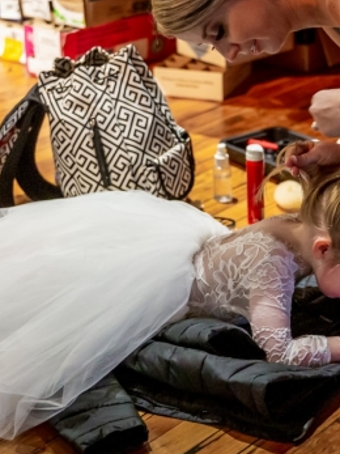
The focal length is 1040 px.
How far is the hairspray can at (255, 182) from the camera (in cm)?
246.5
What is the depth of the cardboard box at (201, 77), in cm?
336.1
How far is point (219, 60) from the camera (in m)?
3.448
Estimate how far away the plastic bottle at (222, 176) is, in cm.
263.7
